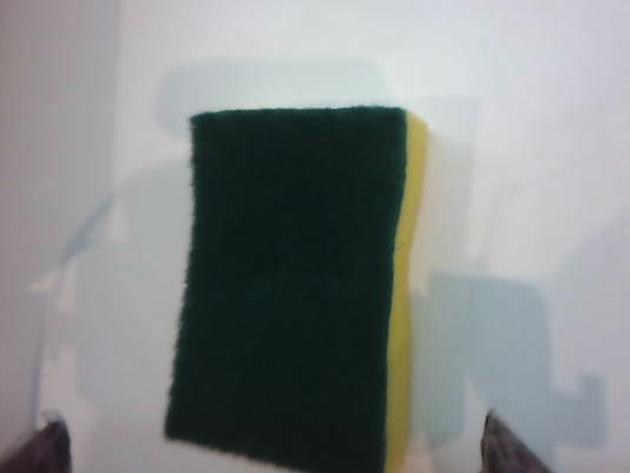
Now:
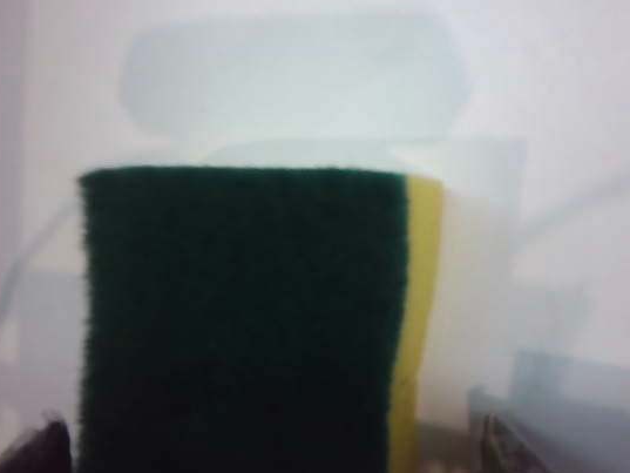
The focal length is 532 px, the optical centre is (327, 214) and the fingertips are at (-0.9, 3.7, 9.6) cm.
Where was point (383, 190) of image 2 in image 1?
[392, 120]
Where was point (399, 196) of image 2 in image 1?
[402, 123]
